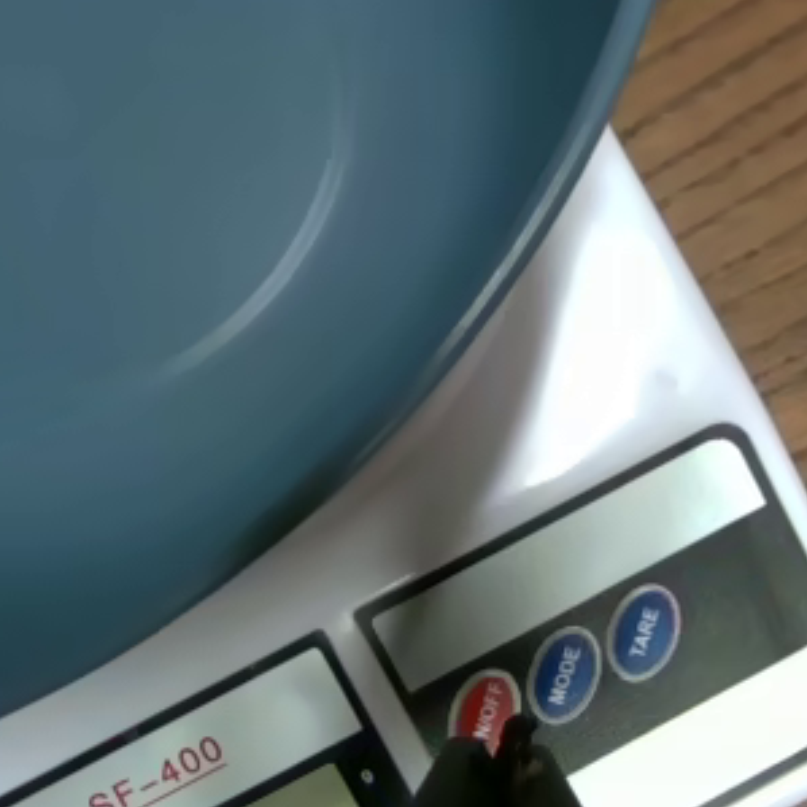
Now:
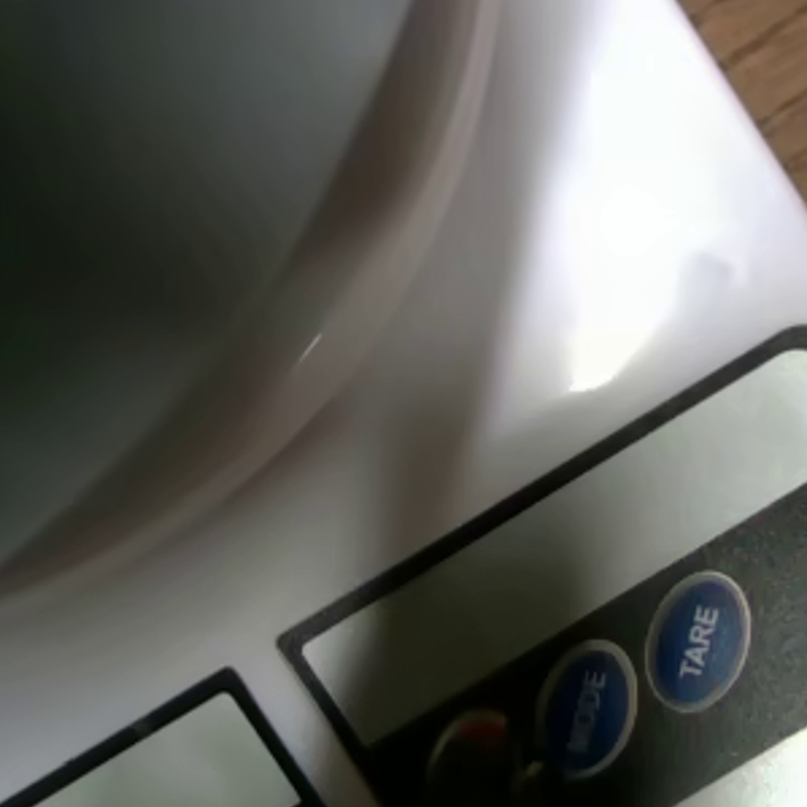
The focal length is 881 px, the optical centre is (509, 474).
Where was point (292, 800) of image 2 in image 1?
[356, 727]
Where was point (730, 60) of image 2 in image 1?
[689, 231]
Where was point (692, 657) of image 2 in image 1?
[639, 642]
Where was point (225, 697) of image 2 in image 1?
[315, 650]
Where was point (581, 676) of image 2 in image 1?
[562, 650]
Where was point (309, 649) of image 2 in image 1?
[375, 620]
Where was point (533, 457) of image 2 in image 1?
[533, 502]
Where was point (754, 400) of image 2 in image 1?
[687, 471]
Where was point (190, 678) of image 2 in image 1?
[292, 636]
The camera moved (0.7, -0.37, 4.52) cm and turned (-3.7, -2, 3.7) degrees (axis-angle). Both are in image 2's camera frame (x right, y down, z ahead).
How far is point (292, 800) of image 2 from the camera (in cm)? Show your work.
Match in image 1: (356, 727)
Lens distortion: small
With the camera's turn undone = (356, 727) rotated by (3.7, 2, -3.7) degrees = (404, 673)
Shift in y = 673 - 800 = -127 px
Pixels from centre = 673 - 474 = 199 px
Depth = (focal length · move down - pixels from centre · move ahead) / shift = (881 · (-0.37) - 199 · 4.52) / (-127) = (-325.97 - 899.48) / (-127) = -1225.45 / (-127) = 9.6 cm
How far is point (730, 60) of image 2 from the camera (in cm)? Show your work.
Match in image 1: (689, 231)
Lens distortion: small
With the camera's turn undone = (689, 231) rotated by (3.7, 2, -3.7) degrees = (707, 154)
Shift in y = 154 - 60 = 94 px
Pixels from centre = 154 - 474 = -320 px
Depth = (focal length · move down - pixels from centre · move ahead) / shift = (881 · (-0.37) - (-320) · 4.52) / 94 = (-325.97 - (-1446.4)) / 94 = 1120.43 / 94 = 11.9 cm
